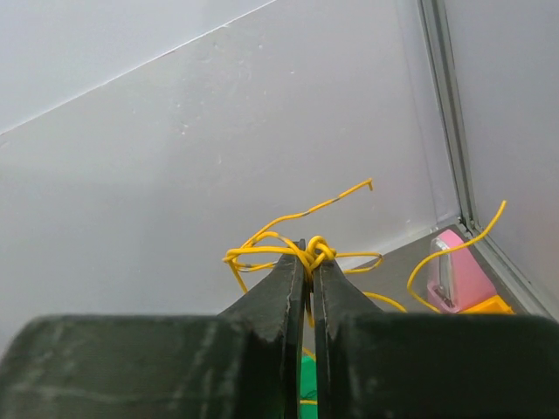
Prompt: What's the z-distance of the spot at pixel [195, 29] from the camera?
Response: 58.1 cm

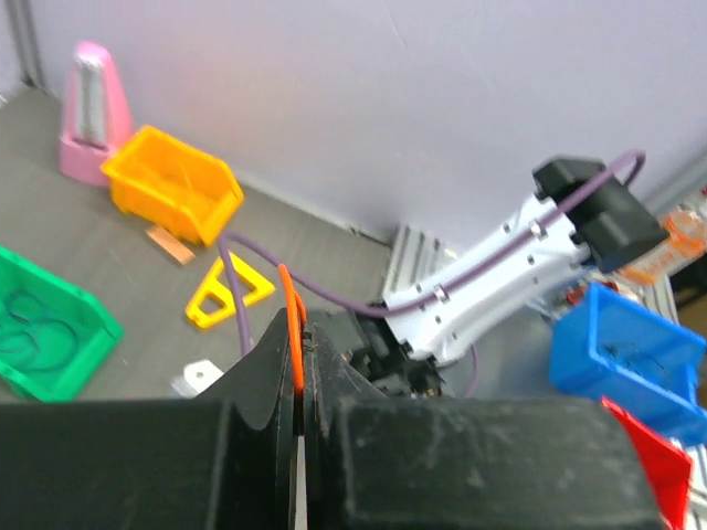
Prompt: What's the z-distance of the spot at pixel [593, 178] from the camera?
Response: 42.5 cm

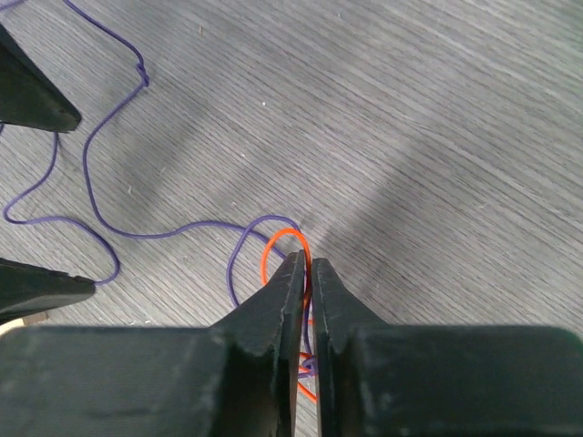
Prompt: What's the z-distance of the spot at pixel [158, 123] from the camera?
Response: 20.5 cm

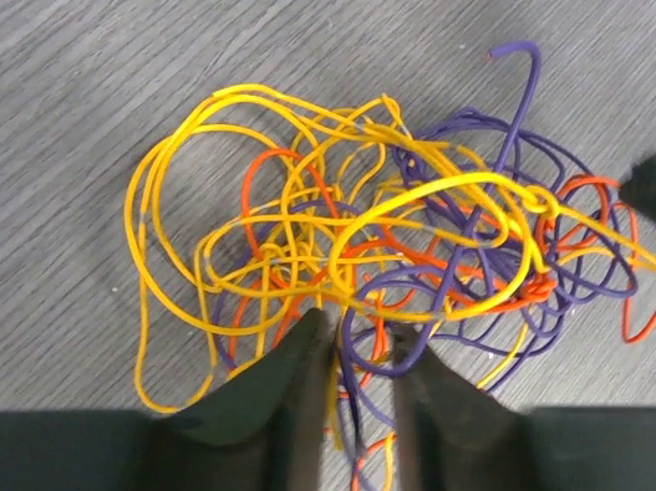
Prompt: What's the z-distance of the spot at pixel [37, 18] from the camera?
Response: 14.6 cm

